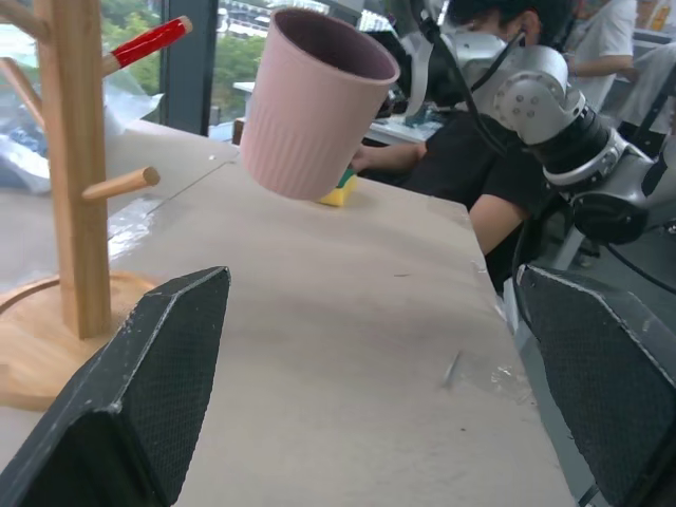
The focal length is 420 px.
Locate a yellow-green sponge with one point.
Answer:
(338,190)

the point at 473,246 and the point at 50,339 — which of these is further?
the point at 473,246

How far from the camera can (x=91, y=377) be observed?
2.33 inches

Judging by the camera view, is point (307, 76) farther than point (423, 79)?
No

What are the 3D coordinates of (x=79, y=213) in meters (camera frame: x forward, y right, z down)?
(0.201, -0.126, -0.020)

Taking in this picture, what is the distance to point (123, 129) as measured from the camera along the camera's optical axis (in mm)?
595

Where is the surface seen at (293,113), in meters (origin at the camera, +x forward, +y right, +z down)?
(0.241, -0.026, -0.082)

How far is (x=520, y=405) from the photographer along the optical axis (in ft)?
0.971

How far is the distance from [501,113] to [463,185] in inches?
21.64

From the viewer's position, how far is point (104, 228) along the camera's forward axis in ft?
0.705

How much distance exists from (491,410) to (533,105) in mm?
238

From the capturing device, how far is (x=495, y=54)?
1.059ft

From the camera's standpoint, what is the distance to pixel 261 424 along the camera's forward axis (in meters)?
0.231

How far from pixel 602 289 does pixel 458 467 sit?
200 millimetres

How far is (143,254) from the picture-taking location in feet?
1.177

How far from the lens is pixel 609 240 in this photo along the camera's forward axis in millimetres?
372

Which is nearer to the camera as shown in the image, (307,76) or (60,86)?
(60,86)

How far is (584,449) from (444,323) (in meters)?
0.303
